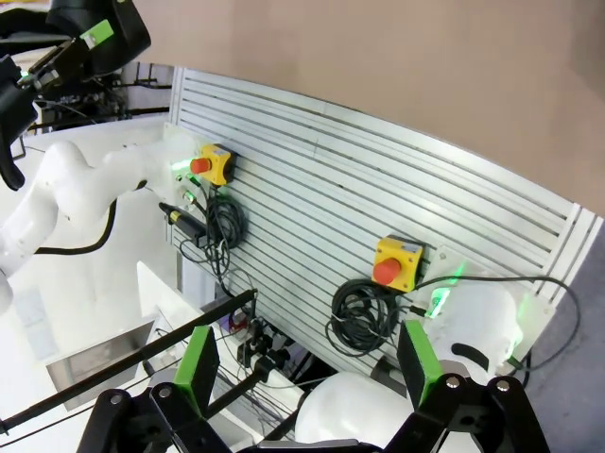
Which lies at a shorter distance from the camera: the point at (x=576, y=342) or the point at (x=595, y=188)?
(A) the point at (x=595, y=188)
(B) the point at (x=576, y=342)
A

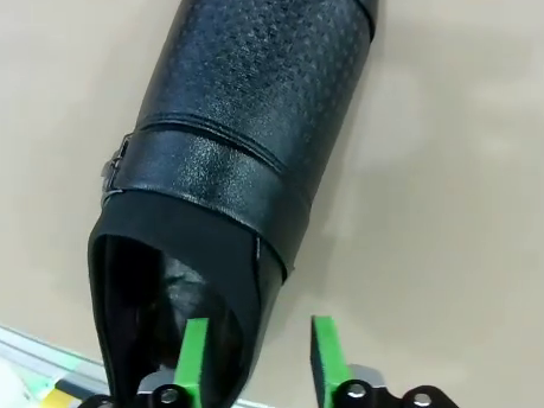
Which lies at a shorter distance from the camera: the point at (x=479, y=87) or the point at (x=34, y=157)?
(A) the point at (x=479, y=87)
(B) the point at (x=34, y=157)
A

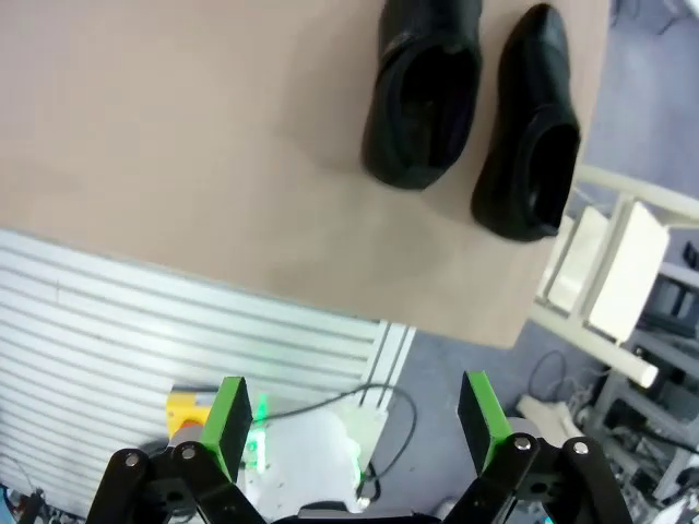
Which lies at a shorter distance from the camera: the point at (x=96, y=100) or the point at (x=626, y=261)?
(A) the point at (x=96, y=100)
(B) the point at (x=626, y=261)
A

